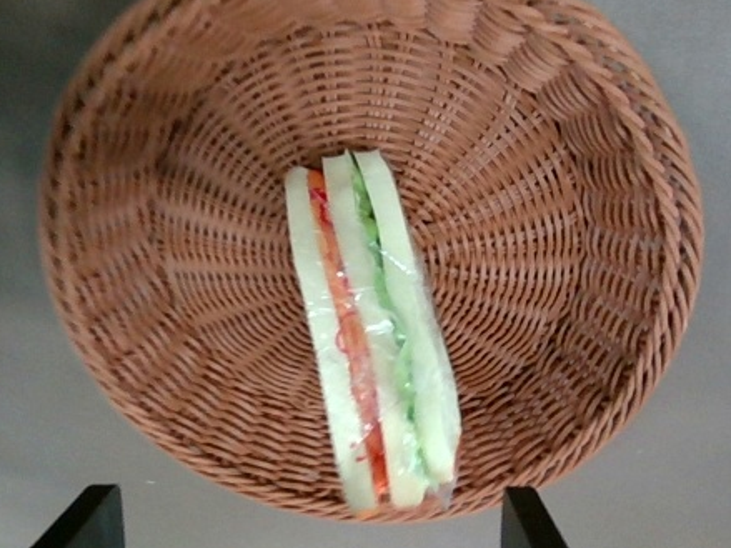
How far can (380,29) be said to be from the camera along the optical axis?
27.8 cm

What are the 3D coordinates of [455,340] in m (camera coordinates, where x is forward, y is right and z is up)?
(0.343, 0.048, -0.036)

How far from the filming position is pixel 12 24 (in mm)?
297

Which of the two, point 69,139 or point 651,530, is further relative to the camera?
point 651,530

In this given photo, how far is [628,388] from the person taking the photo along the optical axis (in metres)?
0.297

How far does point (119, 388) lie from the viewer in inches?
12.88

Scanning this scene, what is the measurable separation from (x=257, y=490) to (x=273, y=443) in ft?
0.090

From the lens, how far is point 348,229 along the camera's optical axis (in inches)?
10.88

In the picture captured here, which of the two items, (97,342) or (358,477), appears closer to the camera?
(358,477)

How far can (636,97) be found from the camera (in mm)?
241

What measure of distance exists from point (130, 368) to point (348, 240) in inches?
5.63

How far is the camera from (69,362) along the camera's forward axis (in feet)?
1.284

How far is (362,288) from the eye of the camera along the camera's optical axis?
0.268 meters

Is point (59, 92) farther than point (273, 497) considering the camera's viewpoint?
No

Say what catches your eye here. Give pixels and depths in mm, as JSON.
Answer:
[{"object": "basket", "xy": [162, 130], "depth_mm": 303}, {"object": "sandwich", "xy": [373, 338], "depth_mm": 262}]

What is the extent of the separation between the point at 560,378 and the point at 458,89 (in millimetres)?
157

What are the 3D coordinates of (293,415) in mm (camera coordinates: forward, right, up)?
(377, -42, -83)

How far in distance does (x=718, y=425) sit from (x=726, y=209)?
0.459 feet
